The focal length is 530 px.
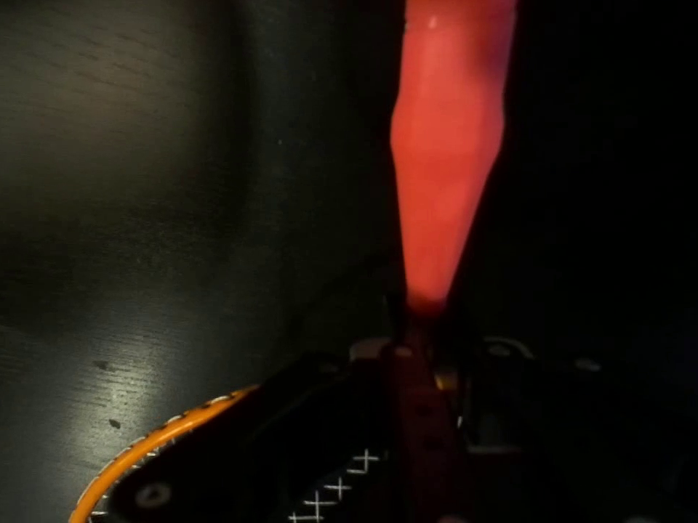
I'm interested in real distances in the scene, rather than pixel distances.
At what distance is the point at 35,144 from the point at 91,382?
0.546ft

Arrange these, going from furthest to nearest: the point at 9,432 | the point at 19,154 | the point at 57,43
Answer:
the point at 9,432 → the point at 19,154 → the point at 57,43

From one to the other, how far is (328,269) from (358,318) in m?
0.040

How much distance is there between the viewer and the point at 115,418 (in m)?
0.382

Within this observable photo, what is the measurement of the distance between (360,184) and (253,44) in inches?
3.88

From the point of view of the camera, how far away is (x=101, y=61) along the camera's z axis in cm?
29.5

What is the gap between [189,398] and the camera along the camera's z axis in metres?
0.375

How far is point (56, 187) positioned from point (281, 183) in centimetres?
13.8

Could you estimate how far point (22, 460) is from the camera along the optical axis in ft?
1.298

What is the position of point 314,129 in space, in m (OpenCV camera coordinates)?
(-0.020, -0.077, 0.309)

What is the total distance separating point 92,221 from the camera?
0.328m

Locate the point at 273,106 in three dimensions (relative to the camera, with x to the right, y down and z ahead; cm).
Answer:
(-4.4, -8.9, 30.4)

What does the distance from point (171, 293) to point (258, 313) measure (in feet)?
0.192

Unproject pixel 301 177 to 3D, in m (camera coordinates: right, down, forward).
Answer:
(-0.029, -0.050, 0.319)

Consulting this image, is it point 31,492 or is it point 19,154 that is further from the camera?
point 31,492

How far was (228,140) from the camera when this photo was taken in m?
0.311

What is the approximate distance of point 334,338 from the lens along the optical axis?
1.173ft

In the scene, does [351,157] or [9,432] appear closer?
[351,157]

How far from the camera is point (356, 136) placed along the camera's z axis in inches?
12.23

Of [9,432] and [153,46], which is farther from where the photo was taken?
[9,432]

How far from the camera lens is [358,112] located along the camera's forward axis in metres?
0.306

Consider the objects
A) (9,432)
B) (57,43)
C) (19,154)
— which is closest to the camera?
(57,43)

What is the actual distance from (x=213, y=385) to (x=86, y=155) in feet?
0.568
